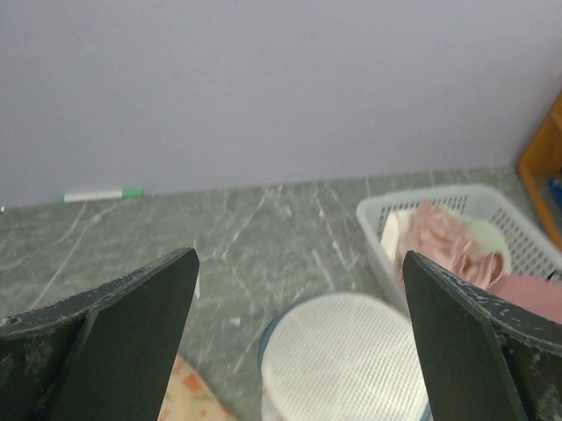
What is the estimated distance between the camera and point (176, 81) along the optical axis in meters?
0.56

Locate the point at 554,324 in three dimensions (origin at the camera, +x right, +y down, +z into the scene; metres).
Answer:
(0.058, 0.024, 0.074)

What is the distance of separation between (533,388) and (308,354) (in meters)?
0.31

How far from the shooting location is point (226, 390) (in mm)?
448

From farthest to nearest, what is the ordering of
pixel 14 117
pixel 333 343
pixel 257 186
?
pixel 257 186 > pixel 14 117 > pixel 333 343

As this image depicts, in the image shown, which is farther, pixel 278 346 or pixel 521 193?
pixel 521 193

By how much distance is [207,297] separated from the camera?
1.759 feet

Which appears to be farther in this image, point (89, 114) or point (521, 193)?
point (521, 193)

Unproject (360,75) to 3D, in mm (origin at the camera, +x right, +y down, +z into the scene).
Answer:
(131, -222, 614)

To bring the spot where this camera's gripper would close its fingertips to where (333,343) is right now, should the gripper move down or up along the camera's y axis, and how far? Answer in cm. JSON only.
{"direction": "down", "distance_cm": 10.8}

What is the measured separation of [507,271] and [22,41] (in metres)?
0.72

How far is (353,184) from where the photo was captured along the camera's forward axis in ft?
2.44

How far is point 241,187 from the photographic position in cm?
71.4

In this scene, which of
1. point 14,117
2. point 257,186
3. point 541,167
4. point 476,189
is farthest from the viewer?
point 541,167

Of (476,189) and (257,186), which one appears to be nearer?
(476,189)

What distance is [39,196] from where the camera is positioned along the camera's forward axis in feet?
2.11

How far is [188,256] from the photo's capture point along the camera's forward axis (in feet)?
0.47

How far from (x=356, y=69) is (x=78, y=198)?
50.2 cm

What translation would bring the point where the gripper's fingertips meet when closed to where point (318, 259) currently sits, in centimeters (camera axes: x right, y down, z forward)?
(5.3, 5.9, 45.0)

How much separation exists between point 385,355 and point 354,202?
397 mm

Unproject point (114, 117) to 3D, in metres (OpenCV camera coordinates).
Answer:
(-0.245, -0.138, 0.583)

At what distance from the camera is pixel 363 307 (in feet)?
1.25

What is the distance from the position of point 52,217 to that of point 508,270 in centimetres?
71.0

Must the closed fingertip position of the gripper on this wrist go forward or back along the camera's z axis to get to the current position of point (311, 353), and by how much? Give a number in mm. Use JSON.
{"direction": "forward", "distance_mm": 202}

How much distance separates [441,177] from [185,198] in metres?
0.52

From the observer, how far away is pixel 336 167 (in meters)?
0.74

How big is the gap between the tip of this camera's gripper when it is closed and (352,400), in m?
0.23
